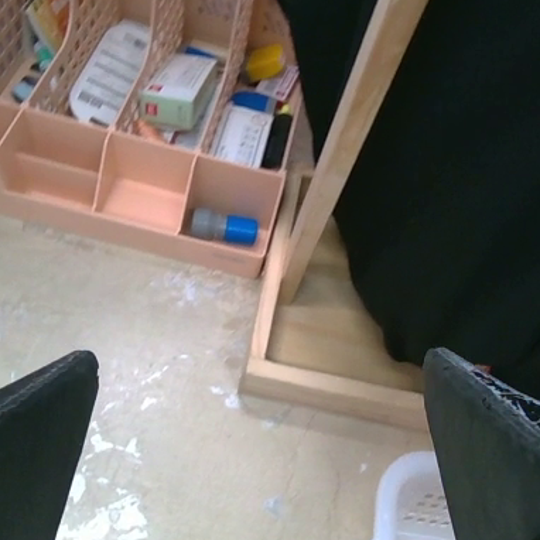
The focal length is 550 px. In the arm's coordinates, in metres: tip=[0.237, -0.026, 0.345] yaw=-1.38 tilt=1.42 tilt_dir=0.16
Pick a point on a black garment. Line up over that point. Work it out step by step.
Black garment: pixel (535, 211)
Where the gripper would land: (196, 535)
Gap right in the picture ≈ 0.134 m
Gap up in the picture ≈ 0.102 m
Picture right, in the arm's axes = (cos(yaw), sin(yaw)) = (cos(-1.38), sin(-1.38)) = (0.190, -0.982)
Picture up, in the arm's axes = (-sin(yaw), cos(yaw)) = (0.982, 0.190)
Move = gap right × picture right + gap up × picture up = 0.134 × (0.190, -0.982) + 0.102 × (0.982, 0.190) = (0.126, -0.112) m
Goal = tip + move = (0.237, -0.026) + (0.126, -0.112) = (0.363, -0.138) m
Distance to move = √(0.126² + (-0.112)²) = 0.169 m
Lined up before the move (within 0.02 m)? 0.169 ≥ 0.02, so no
